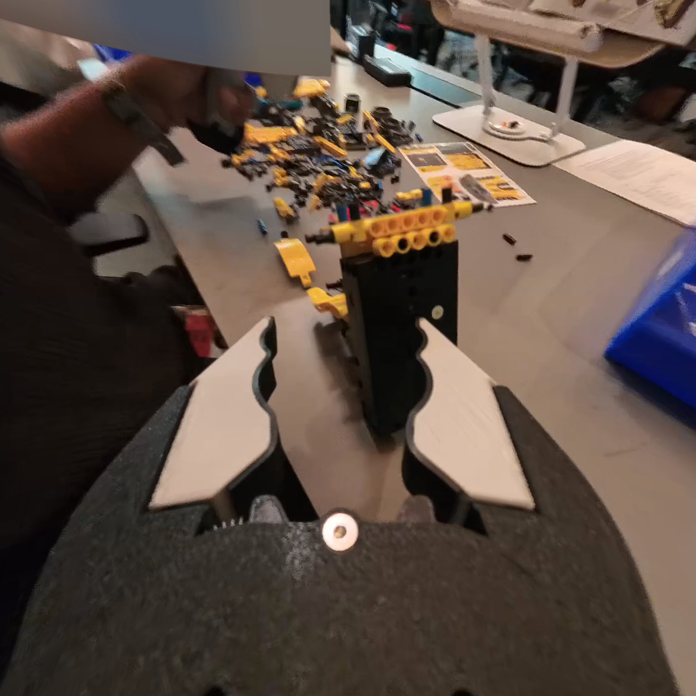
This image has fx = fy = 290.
Q: what is distance of pixel (x=104, y=428) to the camera
A: 206 millimeters
Q: depth of pixel (x=494, y=165) relative to pixel (x=443, y=356), how much more
A: 330 millimeters
Q: Check whether pixel (x=159, y=309) lies at a greater depth than pixel (x=675, y=65). Yes or no?
A: No
Q: Guess how far pixel (x=450, y=670) is from the lens.
A: 38 millimeters
Q: Say the depth of pixel (x=524, y=311).
A: 266 millimeters
